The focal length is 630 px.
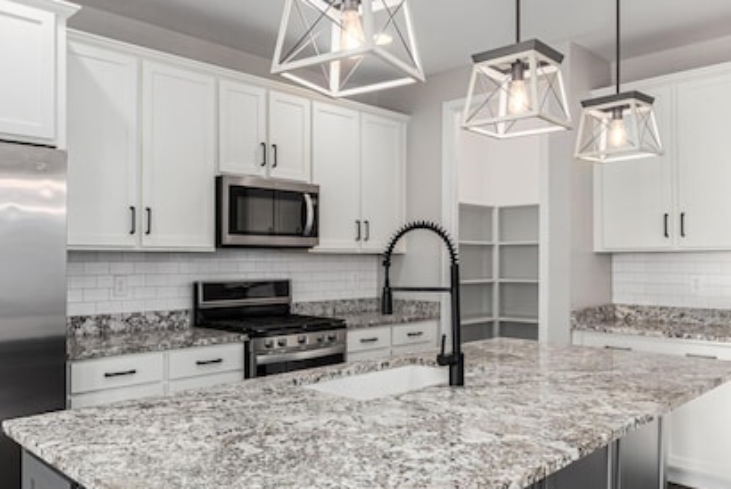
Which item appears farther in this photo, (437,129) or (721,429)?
(437,129)

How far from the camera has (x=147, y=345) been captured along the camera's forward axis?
2959mm

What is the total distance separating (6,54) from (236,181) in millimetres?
1395

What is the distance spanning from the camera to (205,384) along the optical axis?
317 centimetres

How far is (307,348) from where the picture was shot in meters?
3.59

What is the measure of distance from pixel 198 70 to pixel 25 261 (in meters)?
1.59

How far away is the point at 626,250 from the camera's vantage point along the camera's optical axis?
4.23 m

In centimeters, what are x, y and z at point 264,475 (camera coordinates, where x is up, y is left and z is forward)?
(-43, 19, 114)

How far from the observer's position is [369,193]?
4606mm

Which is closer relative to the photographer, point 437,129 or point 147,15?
point 147,15

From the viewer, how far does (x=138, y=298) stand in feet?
11.5

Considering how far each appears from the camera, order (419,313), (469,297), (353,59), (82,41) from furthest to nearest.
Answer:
(469,297) > (419,313) > (82,41) > (353,59)

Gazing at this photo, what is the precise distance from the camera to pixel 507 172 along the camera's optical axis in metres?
6.01

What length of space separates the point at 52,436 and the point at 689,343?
342 centimetres

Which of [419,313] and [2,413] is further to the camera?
[419,313]

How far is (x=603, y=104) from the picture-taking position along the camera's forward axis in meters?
2.36

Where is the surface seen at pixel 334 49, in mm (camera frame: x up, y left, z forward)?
(440, 73, 1434)

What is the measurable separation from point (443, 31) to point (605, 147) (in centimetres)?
179

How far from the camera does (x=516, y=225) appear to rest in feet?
19.7

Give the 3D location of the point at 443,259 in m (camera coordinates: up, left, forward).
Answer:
(-0.12, -0.57, 4.71)

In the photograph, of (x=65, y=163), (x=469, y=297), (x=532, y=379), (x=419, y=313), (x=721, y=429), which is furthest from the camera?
(x=469, y=297)

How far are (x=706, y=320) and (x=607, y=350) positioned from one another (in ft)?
5.58

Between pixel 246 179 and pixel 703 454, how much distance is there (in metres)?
3.06
